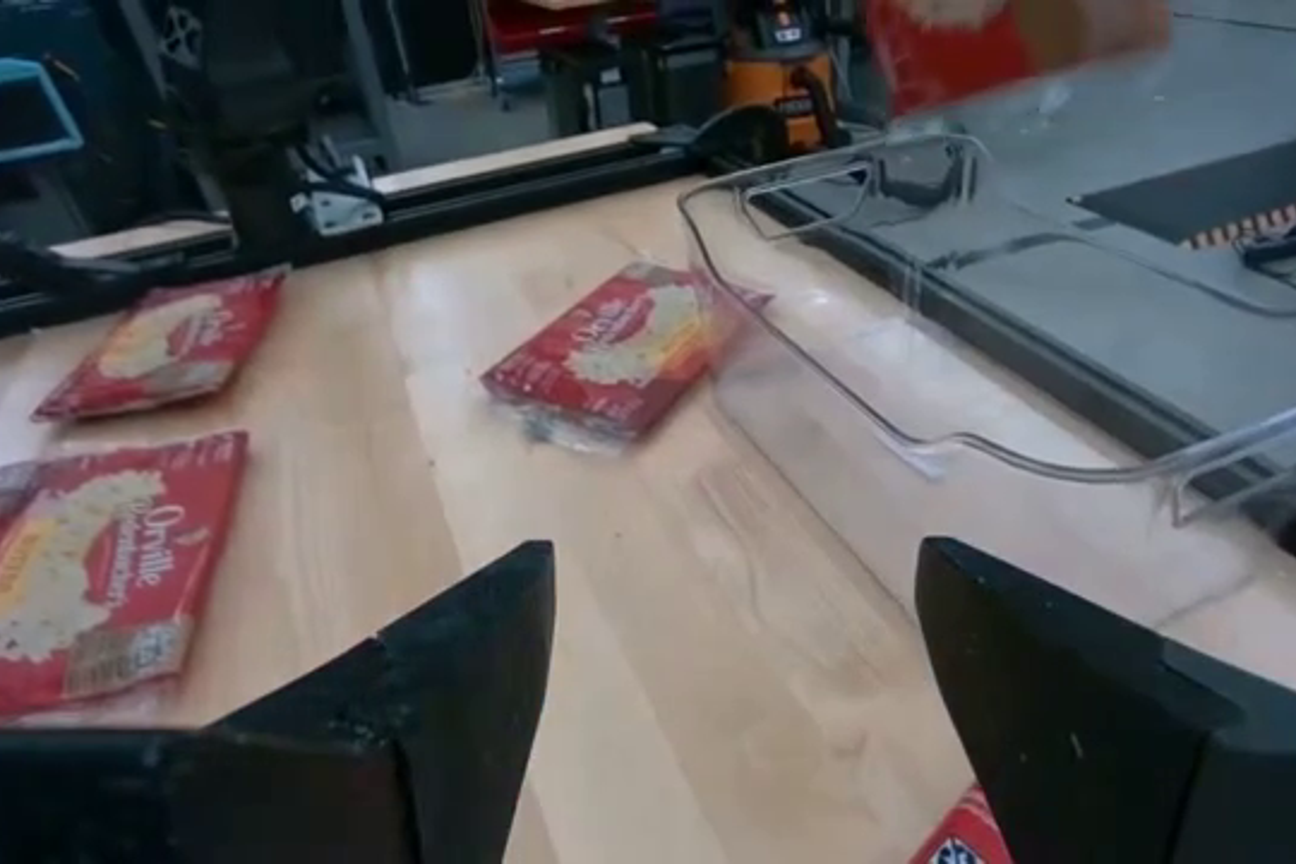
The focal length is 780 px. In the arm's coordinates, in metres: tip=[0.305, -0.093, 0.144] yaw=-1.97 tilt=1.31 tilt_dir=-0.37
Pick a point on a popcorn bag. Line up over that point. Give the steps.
Popcorn bag: pixel (956, 46)
Spot straight below the gripper: below the image
Gap right in the image ≈ 0.095 m
Gap up in the image ≈ 0.220 m
Image right, in the arm's axes = (cos(yaw), sin(yaw)) = (cos(-1.97), sin(-1.97)) = (-0.389, -0.921)
Image up, in the arm's axes = (-sin(yaw), cos(yaw)) = (0.921, -0.389)
Move = gap right · image right + gap up · image up = 0.095 · (-0.389, -0.921) + 0.220 · (0.921, -0.389) = (0.166, -0.173) m
Target = tip + move = (0.305, -0.093) + (0.166, -0.173) = (0.471, -0.266) m
Distance to move = √(0.166² + (-0.173)²) = 0.240 m
Lined up before the move (within 0.02 m)? 0.240 ≥ 0.02, so no
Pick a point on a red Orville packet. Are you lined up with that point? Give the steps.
Red Orville packet: pixel (66, 627)
Spot straight below the gripper: below the image
Gap right in the image ≈ -0.259 m
Gap up in the image ≈ 0.123 m
Image right, in the arm's axes = (cos(yaw), sin(yaw)) = (cos(-1.97), sin(-1.97)) = (-0.389, -0.921)
Image up, in the arm's axes = (-sin(yaw), cos(yaw)) = (0.921, -0.389)
Move = gap right · image right + gap up · image up = -0.259 · (-0.389, -0.921) + 0.123 · (0.921, -0.389) = (0.214, 0.191) m
Target = tip + move = (0.305, -0.093) + (0.214, 0.191) = (0.519, 0.098) m
Distance to move = √(0.214² + 0.191²) = 0.287 m
Lined up (within 0.02 m)? 0.287 ≥ 0.02, so no
